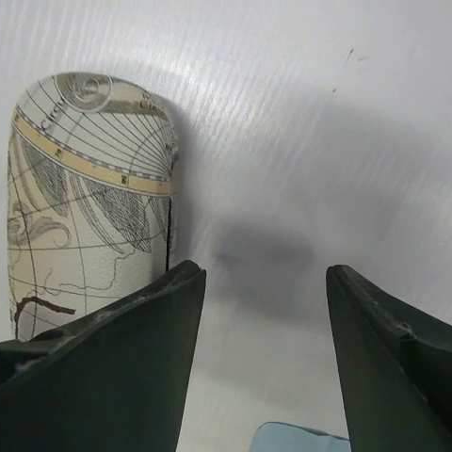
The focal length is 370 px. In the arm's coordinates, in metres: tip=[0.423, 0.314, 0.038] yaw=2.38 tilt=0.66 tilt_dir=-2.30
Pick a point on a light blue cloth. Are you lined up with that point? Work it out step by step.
Light blue cloth: at (296, 438)
Spot straight below the gripper: (265, 255)
Offset right in the image ≈ 0.016 m
Offset up in the image ≈ -0.101 m
Image right, in the arm's axes = (cos(yaw), sin(yaw)) = (cos(2.38), sin(2.38)) = (-0.724, 0.690)
Image up, in the arm's axes = (-sin(yaw), cos(yaw)) = (-0.690, -0.724)
Move = offset right × image right + offset up × image up = 0.016 × (-0.724, 0.690) + (-0.101) × (-0.690, -0.724) = (0.058, 0.084) m
Goal = tip + move = (0.423, 0.314) + (0.058, 0.084) = (0.481, 0.398) m
Length of the move = √(0.058² + 0.084²) = 0.102 m
Lined up (within 0.02 m)? 0.102 ≥ 0.02, so no
